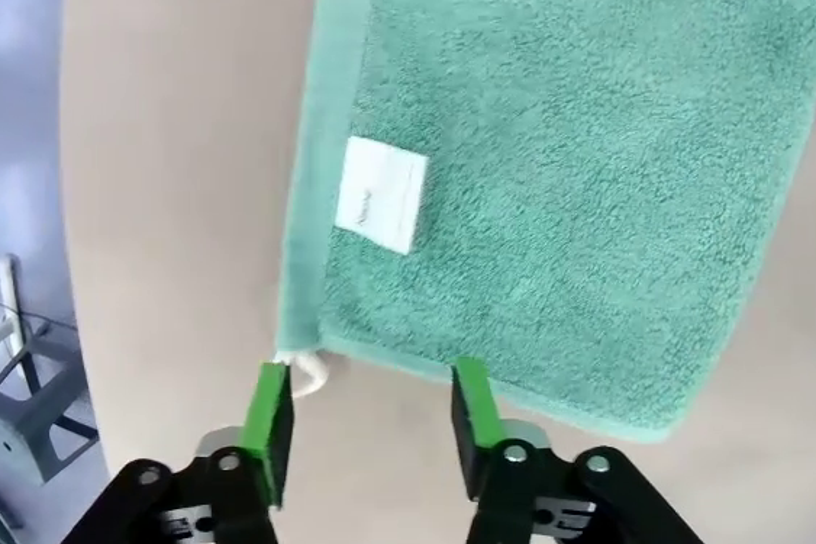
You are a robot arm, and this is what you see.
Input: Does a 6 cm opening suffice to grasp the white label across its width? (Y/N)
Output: Y
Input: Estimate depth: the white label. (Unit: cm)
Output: 17.3
